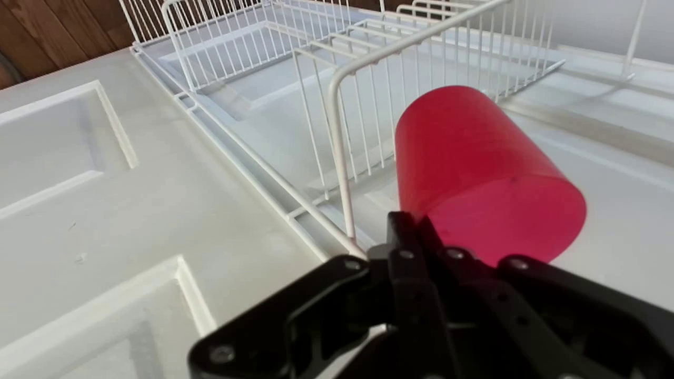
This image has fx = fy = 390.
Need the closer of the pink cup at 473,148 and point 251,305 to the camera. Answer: The closer one is the pink cup at 473,148.
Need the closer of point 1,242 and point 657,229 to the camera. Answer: The closer one is point 657,229.
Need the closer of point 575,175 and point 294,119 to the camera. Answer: The closer one is point 575,175.
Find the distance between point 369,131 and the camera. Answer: About 37.0 centimetres from the camera.
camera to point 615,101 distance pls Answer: 33.0 centimetres, roughly.
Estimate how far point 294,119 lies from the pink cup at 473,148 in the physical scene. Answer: 28.4 centimetres or so.
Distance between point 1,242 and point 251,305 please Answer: It comes to 25.4 centimetres.
